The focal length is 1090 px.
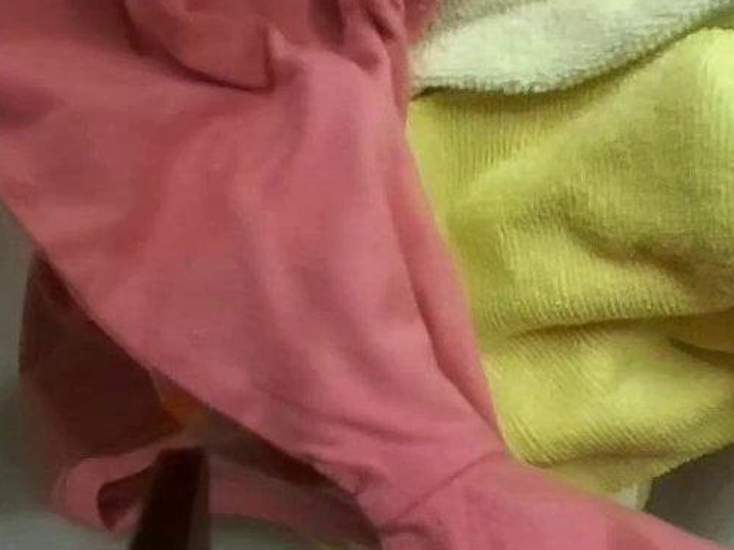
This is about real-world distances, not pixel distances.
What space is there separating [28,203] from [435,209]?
0.345 feet

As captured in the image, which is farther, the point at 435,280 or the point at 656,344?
the point at 656,344

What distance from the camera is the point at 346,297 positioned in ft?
0.675

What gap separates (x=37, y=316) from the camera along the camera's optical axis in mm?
325

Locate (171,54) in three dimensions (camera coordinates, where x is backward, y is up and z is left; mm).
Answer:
(-241, 49, 43)

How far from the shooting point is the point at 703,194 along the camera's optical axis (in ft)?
0.772

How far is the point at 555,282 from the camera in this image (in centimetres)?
26.6

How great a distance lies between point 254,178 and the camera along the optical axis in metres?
0.222

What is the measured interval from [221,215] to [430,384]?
54 millimetres

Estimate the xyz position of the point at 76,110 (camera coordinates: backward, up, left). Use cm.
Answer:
(-22.7, 3.4, 6.1)

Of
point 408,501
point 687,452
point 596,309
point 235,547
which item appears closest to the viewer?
point 408,501

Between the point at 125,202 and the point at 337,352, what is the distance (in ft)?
0.191

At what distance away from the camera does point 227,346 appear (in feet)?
0.683

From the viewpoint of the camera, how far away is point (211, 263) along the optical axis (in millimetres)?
214

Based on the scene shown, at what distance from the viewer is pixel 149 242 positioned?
222 mm

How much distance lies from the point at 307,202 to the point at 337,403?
4.1 cm

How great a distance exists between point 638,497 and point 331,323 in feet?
0.544

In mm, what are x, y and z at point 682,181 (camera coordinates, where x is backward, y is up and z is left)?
(-237, 20, -67)

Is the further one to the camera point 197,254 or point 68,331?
point 68,331

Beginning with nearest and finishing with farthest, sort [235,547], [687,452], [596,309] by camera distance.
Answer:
[596,309]
[687,452]
[235,547]

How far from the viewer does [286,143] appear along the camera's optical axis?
22.7 centimetres

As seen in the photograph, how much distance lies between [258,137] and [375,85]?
0.027m

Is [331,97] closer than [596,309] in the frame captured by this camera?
Yes
